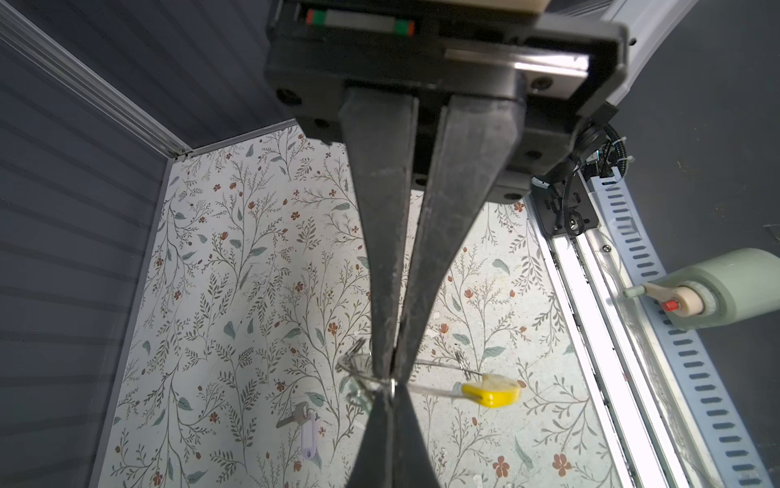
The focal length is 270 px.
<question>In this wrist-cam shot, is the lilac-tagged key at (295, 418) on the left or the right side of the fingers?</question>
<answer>Left</answer>
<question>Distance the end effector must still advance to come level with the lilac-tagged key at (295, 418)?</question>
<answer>Around 18.0 centimetres</answer>
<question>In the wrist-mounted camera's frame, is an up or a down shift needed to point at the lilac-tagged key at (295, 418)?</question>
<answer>Down</answer>
